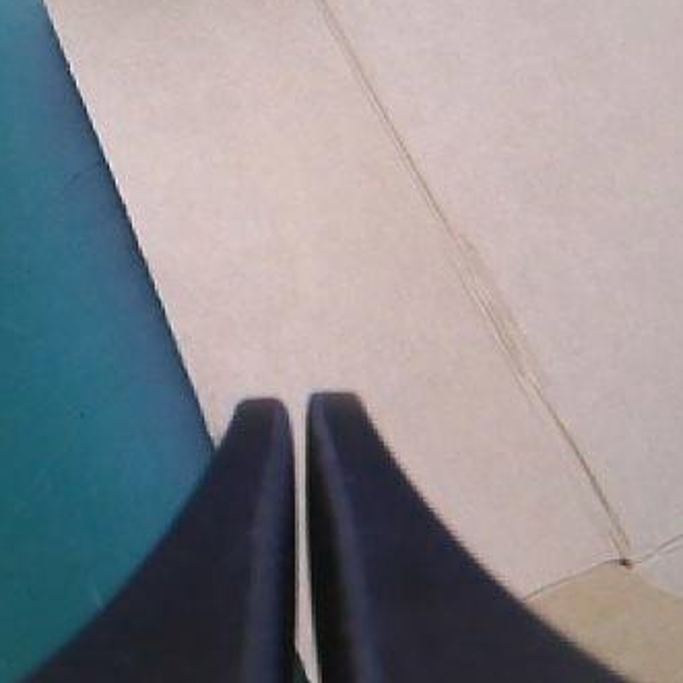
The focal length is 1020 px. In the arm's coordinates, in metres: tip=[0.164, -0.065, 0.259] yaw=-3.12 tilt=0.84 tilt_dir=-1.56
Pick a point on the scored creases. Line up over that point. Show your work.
Scored creases: at (461, 244)
Spot straight below the gripper: (296, 622)
Error right in the picture ≈ 0.057 m
Error up in the picture ≈ 0.113 m
Picture right, in the arm's axes = (cos(yaw), sin(yaw)) = (cos(-3.12), sin(-3.12)) = (-1.000, -0.022)
Picture up, in the arm's axes = (-sin(yaw), cos(yaw)) = (0.022, -1.000)
Move = error right × picture right + error up × picture up = 0.057 × (-1.000, -0.022) + 0.113 × (0.022, -1.000) = (-0.055, -0.114) m
Target = tip + move = (0.164, -0.065) + (-0.055, -0.114) = (0.109, -0.179) m
Distance to move = √((-0.055)² + (-0.114)²) = 0.127 m
Lined up already (within 0.02 m)? 0.127 ≥ 0.02, so no
